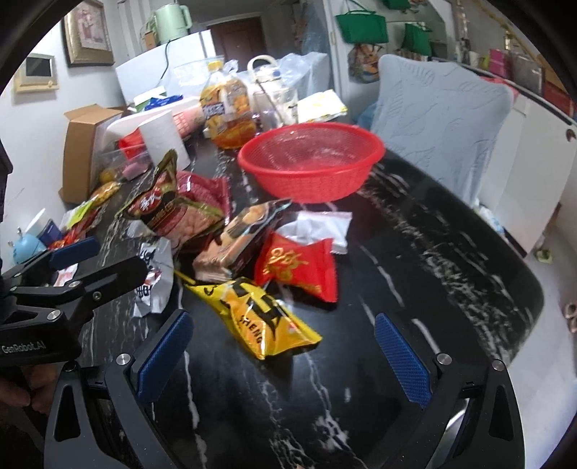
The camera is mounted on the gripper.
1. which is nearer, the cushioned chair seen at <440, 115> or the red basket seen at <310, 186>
The red basket, I think.
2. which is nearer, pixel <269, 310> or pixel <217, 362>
Pixel <269, 310>, I think.
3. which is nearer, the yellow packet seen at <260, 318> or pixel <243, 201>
The yellow packet seen at <260, 318>, I think.
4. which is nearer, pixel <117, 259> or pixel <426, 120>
Pixel <117, 259>, I think.
